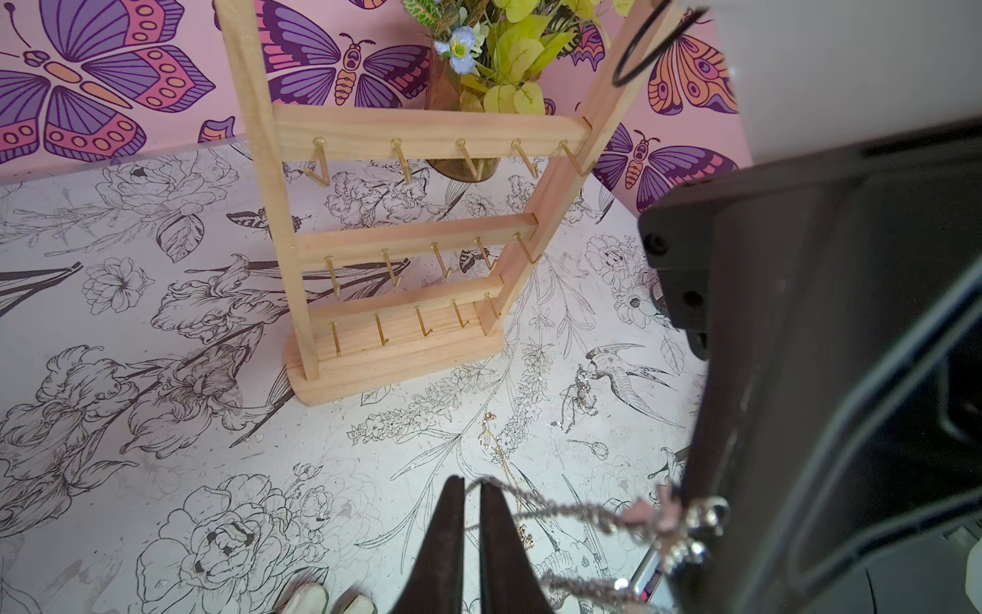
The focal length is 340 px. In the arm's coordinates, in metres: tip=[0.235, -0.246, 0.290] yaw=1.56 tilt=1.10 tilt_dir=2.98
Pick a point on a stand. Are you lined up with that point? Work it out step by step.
Stand: pixel (420, 133)
Where the gripper would land, going straight down: (390, 540)
Offset right in the image ≈ -0.028 m (as if seen from straight overhead; perspective puts the point's pixel right of the landing spot)
Offset up in the image ≈ 0.171 m
Image right, in the arm's axes = (cos(yaw), sin(yaw)) = (cos(1.56), sin(1.56)) = (0.011, 1.000)
Image up, in the arm's axes = (-sin(yaw), cos(yaw)) = (-1.000, 0.011)
Move = offset right * image right + offset up * image up = -0.028 * (0.011, 1.000) + 0.171 * (-1.000, 0.011) = (-0.171, -0.026) m
Goal = tip + move = (0.235, -0.246) + (-0.171, -0.026) = (0.064, -0.272) m
Length of the move = sqrt((-0.171)^2 + (-0.026)^2) = 0.173 m
Lined up (within 0.02 m)? 0.173 >= 0.02, so no
